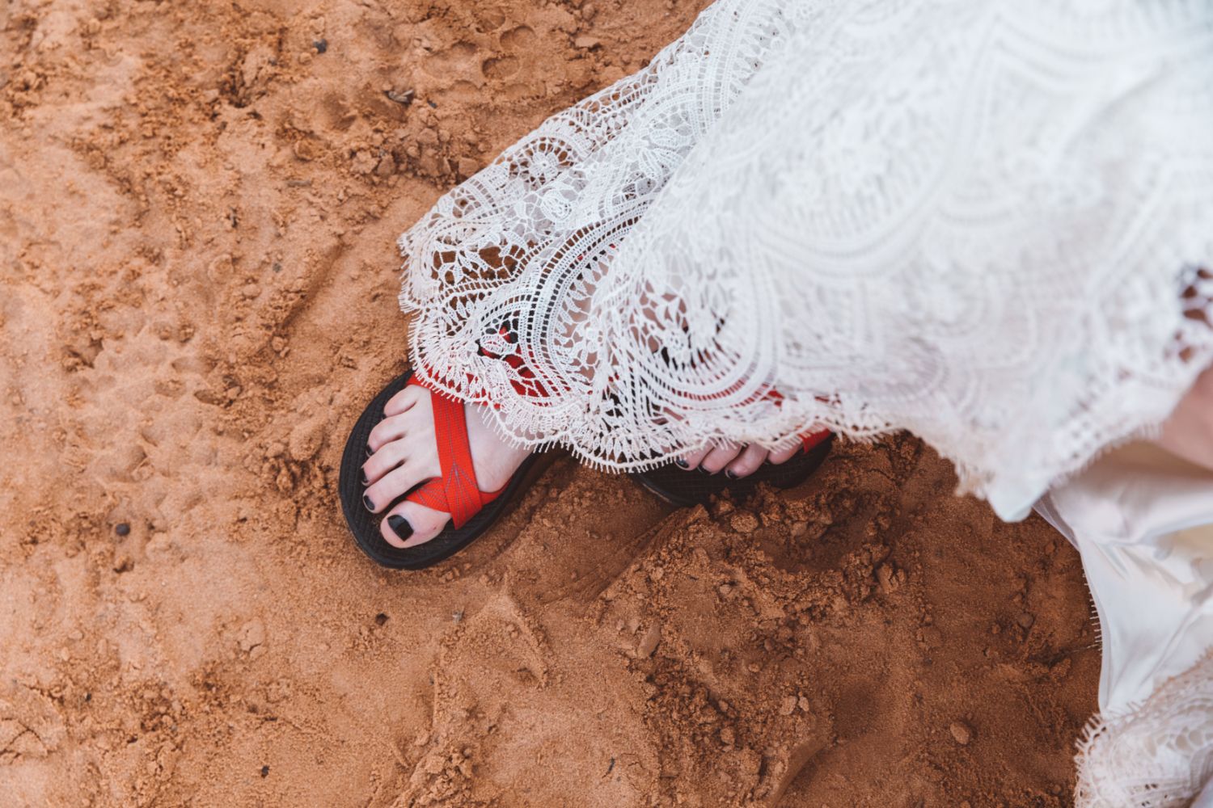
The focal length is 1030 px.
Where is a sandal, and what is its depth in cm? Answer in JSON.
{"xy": [720, 482], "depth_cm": 64.0}
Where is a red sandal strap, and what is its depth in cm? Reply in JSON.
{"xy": [451, 464], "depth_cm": 63.8}
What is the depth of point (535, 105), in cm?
73.5
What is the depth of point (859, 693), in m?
0.619
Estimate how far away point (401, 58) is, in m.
0.735
